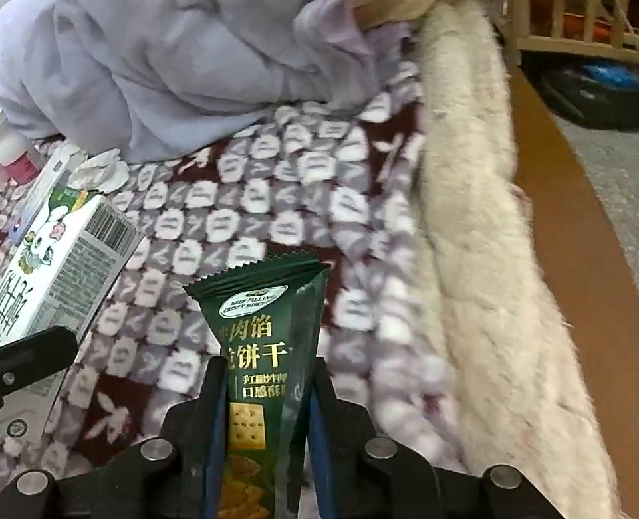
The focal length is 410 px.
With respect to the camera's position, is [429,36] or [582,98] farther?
[582,98]

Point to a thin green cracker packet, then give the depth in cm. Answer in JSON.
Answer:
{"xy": [262, 394], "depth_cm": 10.0}

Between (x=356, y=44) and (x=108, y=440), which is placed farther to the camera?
(x=356, y=44)

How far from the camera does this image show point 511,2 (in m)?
0.70

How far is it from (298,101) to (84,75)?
0.19 meters

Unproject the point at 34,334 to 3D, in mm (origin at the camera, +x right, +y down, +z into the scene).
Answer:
(-113, 30, 134)

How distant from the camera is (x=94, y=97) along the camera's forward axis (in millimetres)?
307

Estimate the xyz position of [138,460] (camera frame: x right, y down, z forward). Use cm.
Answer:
(-3.5, 4.1, 6.9)

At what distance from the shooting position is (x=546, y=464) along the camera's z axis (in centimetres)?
12.3

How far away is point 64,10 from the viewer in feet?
0.88

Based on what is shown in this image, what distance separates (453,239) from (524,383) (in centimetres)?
8.3

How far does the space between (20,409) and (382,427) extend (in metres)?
0.15

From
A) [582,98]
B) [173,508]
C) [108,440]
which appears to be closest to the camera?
[173,508]

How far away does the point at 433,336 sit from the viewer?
0.624 ft

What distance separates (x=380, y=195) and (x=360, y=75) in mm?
92

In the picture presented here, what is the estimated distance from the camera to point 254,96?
319 mm

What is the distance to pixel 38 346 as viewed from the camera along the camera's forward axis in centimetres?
13.0

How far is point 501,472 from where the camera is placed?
0.07m
